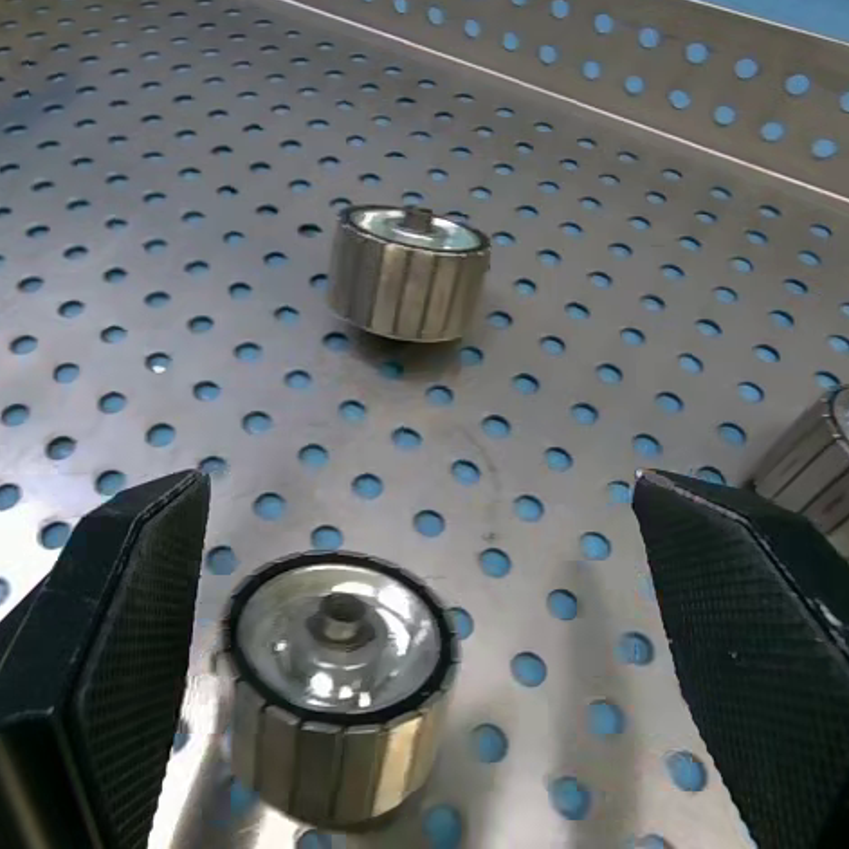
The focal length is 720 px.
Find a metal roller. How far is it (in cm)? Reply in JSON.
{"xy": [339, 646], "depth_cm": 10.5}
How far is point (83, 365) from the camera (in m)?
0.17
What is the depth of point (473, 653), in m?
0.13
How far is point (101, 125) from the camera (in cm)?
23.4
